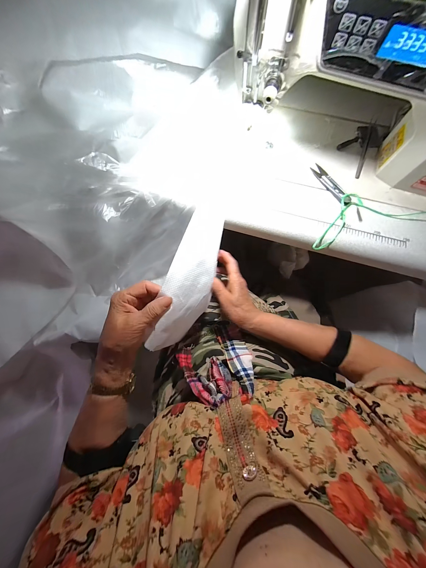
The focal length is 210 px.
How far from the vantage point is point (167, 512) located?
17.4cm

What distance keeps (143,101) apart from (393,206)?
0.527 metres

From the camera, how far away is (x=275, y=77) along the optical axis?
27.8cm

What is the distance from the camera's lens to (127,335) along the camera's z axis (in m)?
0.257

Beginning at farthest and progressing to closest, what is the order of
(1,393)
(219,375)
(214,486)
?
(1,393)
(219,375)
(214,486)

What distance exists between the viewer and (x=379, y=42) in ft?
0.730

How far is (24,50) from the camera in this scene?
0.346 meters

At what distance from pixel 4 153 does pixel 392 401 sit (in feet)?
2.109

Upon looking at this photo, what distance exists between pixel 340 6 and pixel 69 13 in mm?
435

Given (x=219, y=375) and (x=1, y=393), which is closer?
(x=219, y=375)

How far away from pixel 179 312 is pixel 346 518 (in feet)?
0.798

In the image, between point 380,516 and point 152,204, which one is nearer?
point 380,516

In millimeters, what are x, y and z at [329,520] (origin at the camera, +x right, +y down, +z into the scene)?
(82, 165, 143)

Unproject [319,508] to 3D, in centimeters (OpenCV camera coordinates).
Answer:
(7.8, 16.4, 15.0)

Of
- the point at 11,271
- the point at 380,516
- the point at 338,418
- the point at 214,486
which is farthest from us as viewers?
the point at 11,271

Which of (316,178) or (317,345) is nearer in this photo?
(317,345)

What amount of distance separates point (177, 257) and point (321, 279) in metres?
0.834

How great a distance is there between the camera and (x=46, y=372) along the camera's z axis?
36.01 inches

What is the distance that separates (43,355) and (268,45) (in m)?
1.223

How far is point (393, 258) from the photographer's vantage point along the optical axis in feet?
1.146

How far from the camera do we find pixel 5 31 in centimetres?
33.8

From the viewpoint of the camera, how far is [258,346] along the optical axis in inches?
14.80

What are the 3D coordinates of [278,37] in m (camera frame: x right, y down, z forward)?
(0.079, -0.297, 0.247)
